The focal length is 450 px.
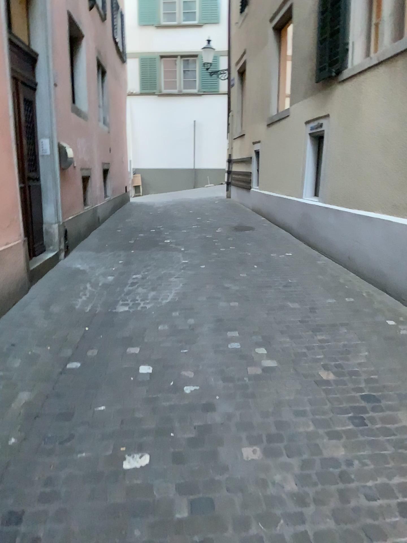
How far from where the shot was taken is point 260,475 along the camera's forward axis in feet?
6.72

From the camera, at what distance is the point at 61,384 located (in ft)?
9.36

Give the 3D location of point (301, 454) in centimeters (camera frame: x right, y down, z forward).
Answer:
(48, 91, 218)

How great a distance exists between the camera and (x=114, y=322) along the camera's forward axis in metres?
3.88

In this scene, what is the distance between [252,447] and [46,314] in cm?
242

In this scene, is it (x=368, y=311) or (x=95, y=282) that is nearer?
(x=368, y=311)

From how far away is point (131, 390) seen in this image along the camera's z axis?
2.79 m

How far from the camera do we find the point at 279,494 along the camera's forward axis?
1.94 m

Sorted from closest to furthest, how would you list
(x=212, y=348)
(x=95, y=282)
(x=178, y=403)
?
(x=178, y=403), (x=212, y=348), (x=95, y=282)

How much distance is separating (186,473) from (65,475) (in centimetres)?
55

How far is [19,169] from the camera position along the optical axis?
422cm

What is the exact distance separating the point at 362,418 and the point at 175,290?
2.60 metres

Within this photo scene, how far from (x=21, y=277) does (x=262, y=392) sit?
8.33ft

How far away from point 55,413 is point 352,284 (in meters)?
3.51

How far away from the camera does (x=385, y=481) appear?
78.9 inches

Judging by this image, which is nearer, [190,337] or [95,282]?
[190,337]

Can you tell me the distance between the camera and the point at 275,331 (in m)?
3.64

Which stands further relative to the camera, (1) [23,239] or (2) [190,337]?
(1) [23,239]

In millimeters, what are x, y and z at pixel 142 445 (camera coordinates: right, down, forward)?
(-304, 902, 2260)

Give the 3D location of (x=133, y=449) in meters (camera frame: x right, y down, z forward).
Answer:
(-0.34, 0.91, 2.23)

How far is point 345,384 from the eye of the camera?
2.82 metres

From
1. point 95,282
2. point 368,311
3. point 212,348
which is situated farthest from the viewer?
point 95,282

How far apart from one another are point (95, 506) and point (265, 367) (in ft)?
4.93
